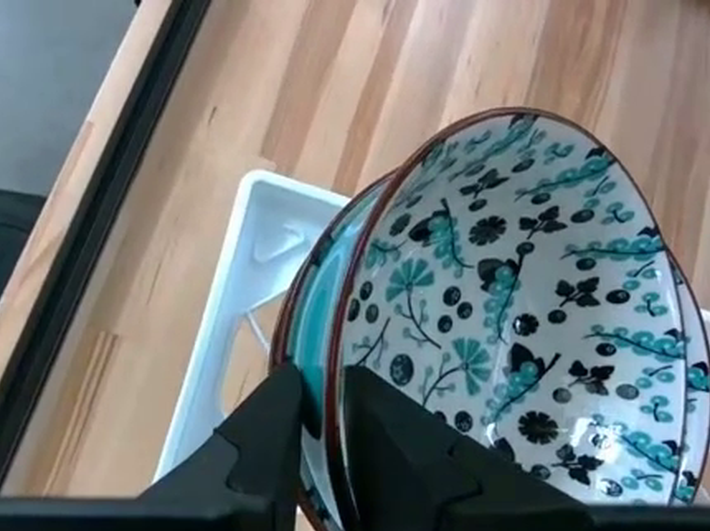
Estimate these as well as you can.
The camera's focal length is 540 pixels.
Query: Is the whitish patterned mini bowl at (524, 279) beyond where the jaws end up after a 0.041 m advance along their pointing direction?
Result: Yep
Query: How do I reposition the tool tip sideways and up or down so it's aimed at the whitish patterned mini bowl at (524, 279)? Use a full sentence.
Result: Before approaching the whitish patterned mini bowl at (524, 279), the arm must first move 0.062 m to the right and 0.008 m up.
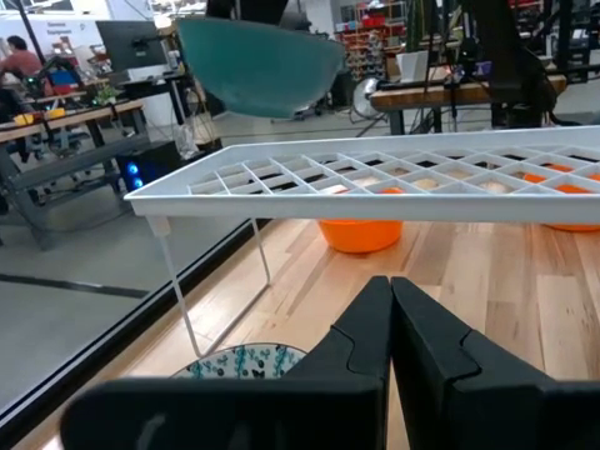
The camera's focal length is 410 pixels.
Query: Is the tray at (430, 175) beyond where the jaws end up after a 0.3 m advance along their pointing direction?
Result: Nope
